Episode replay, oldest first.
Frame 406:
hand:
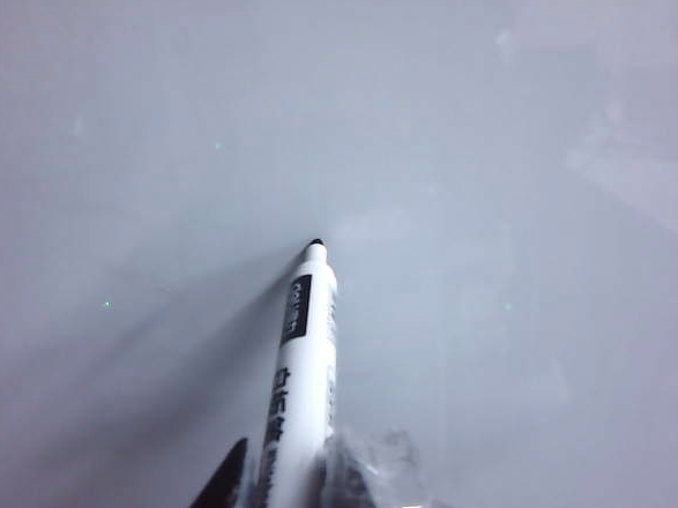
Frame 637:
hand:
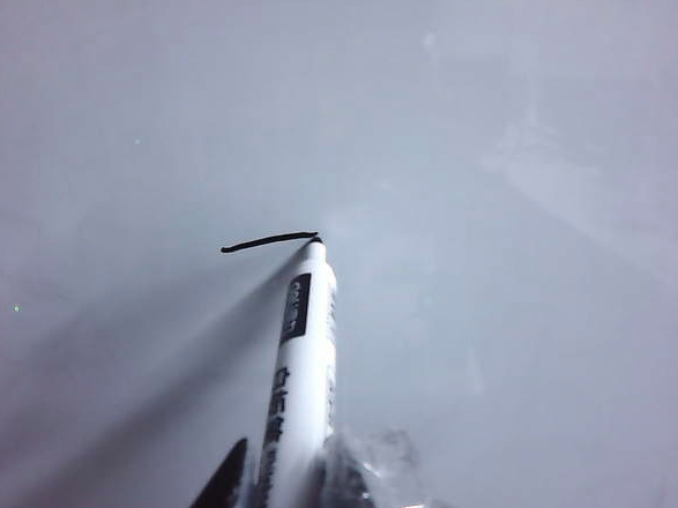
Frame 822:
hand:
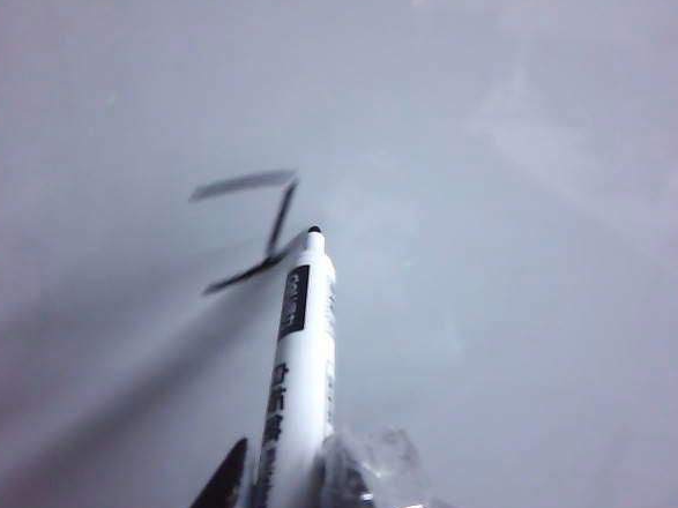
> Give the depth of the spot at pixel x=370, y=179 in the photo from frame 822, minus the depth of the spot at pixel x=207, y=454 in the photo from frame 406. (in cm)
-3.6
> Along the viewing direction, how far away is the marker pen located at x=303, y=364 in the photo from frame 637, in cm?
12.0
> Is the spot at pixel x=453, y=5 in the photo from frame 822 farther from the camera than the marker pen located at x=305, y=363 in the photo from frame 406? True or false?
true
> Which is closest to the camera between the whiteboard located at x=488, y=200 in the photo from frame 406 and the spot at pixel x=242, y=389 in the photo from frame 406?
whiteboard located at x=488, y=200 in the photo from frame 406
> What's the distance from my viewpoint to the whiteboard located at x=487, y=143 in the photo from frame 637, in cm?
17.5
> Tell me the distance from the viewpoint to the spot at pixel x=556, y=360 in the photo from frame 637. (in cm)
20.1
